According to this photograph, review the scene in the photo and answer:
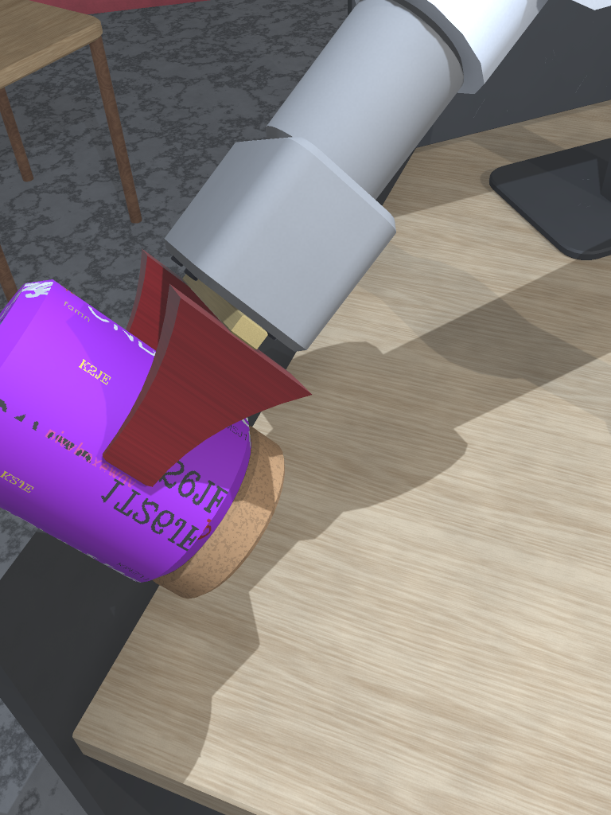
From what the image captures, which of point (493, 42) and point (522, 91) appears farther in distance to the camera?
point (522, 91)

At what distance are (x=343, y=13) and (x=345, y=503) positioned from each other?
263.0 centimetres

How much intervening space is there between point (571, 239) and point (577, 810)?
1.644 ft

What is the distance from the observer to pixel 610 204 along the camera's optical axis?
77.8cm

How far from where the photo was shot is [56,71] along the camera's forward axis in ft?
8.31

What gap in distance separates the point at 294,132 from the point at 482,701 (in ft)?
1.13

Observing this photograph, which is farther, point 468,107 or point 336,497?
point 468,107

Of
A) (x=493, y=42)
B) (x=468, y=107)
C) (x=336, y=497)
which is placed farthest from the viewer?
(x=468, y=107)

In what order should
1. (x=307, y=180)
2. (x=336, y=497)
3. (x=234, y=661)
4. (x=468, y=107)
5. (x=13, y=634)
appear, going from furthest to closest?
(x=468, y=107) > (x=336, y=497) > (x=234, y=661) > (x=13, y=634) > (x=307, y=180)

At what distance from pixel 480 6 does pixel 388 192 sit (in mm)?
599

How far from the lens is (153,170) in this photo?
2079mm

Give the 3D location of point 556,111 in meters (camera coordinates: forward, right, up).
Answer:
(0.702, 0.221, 0.261)

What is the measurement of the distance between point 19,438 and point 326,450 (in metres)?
0.38

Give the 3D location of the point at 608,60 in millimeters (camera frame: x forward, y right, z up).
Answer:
(686, 261, 299)

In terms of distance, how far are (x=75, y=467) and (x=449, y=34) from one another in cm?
17.1

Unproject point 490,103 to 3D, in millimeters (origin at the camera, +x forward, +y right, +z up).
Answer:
(670, 156, 256)

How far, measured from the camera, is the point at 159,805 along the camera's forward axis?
2.025 feet

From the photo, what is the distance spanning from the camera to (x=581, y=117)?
92.1cm

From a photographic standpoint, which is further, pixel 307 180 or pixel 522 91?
pixel 522 91

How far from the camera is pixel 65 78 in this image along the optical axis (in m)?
2.49

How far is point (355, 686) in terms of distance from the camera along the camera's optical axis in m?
0.46

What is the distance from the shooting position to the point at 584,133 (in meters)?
0.90

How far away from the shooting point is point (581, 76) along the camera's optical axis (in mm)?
687
